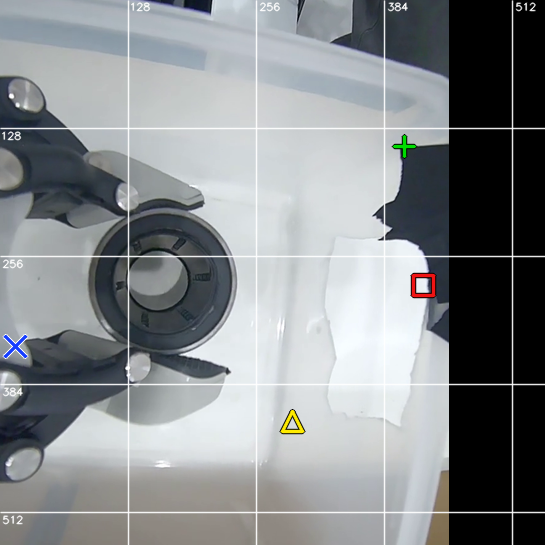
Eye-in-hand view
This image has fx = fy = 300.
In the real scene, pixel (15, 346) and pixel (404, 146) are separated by 13.9 cm, point to point.
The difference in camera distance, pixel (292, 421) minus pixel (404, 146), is 5.0 cm.
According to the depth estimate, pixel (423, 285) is 10.1 cm from the camera.
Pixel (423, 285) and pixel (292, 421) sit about 10.5 cm from each other.
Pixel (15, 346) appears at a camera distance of 5.7 cm.
